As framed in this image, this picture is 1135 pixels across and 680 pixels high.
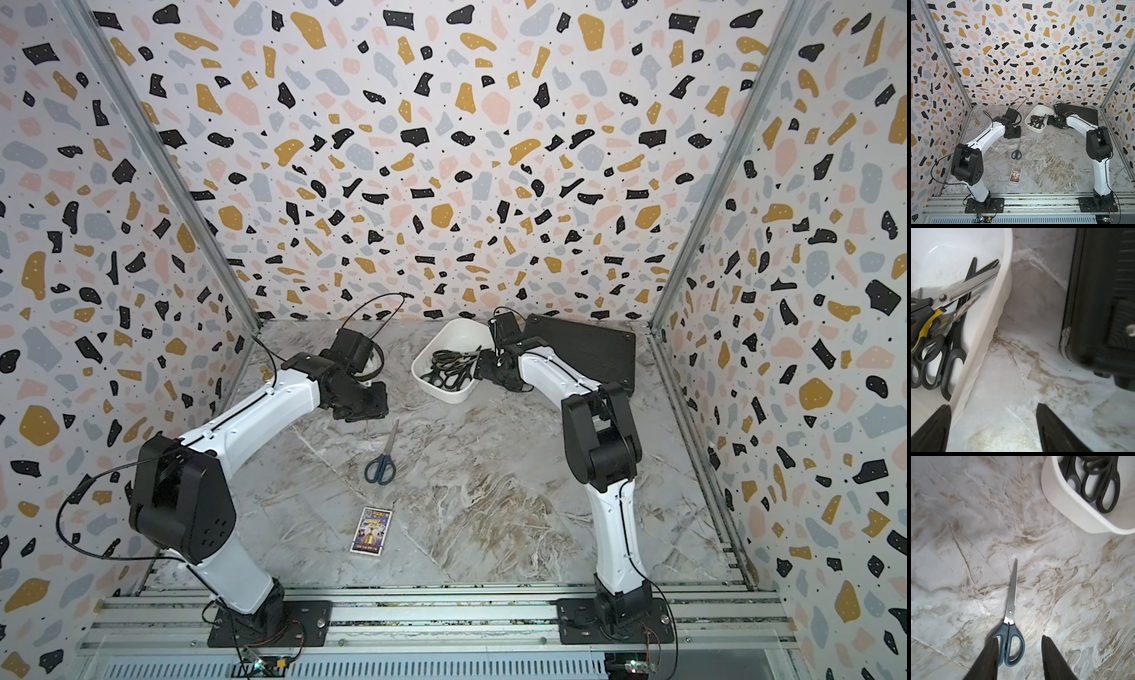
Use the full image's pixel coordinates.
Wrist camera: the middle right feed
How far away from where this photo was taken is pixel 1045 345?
14.9 centimetres

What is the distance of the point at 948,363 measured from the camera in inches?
5.82

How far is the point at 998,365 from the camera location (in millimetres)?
153

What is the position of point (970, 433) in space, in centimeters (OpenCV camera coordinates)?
(-7.0, 11.6, 15.6)

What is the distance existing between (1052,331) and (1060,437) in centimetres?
9.6

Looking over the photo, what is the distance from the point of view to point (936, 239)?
5.84 inches

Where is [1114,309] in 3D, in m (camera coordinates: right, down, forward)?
(0.050, -0.016, 0.085)

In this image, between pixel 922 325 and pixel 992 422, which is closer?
pixel 922 325

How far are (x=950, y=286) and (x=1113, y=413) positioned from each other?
0.23m

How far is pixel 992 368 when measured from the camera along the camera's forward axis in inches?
6.06

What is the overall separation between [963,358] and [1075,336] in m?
0.12

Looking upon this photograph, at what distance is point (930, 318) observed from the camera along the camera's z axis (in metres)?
0.14

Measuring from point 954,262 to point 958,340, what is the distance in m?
0.10

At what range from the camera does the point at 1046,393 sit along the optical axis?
0.15 meters

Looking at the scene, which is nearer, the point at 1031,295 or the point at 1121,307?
the point at 1121,307

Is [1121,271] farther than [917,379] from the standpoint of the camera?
No

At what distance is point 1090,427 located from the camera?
146 millimetres
